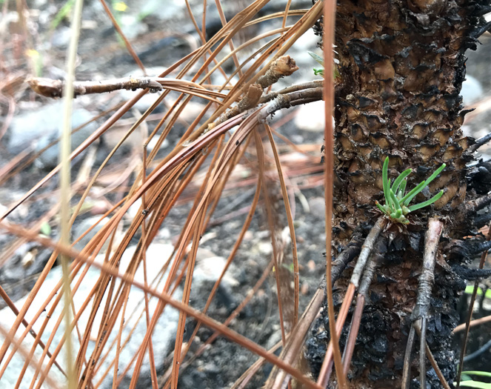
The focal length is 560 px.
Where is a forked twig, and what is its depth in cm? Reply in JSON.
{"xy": [423, 298], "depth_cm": 17.6}
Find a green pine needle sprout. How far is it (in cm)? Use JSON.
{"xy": [399, 195], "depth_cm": 18.7}
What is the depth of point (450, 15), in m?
0.18
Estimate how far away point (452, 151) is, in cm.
19.5
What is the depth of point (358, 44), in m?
0.18
